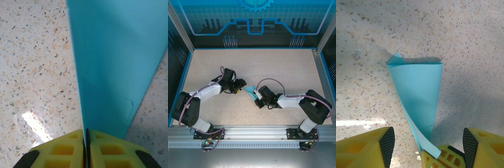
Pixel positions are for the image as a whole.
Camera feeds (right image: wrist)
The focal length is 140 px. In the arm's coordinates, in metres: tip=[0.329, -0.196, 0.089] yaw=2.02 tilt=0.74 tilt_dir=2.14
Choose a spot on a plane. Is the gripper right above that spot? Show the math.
Plane: at (418, 91)
Going straight down, the gripper lands at: (380, 94)
Offset right in the picture ≈ 0.048 m
Offset up in the picture ≈ -0.010 m (measured parallel to the ground, though from here the point appears above the landing spot)
Picture right, in the arm's axes = (cos(yaw), sin(yaw)) = (cos(2.02), sin(2.02)) = (-0.434, 0.901)
Picture up, in the arm's axes = (-sin(yaw), cos(yaw)) = (-0.901, -0.434)
Move = offset right * picture right + offset up * picture up = 0.048 * (-0.434, 0.901) + (-0.010) * (-0.901, -0.434) = (-0.012, 0.048) m
New position = tip + move = (0.329, -0.196) + (-0.012, 0.048) = (0.317, -0.148) m
Distance to move = sqrt((-0.012)^2 + 0.048^2) = 0.049 m
Lined up (within 0.02 m)? 0.049 >= 0.02, so no
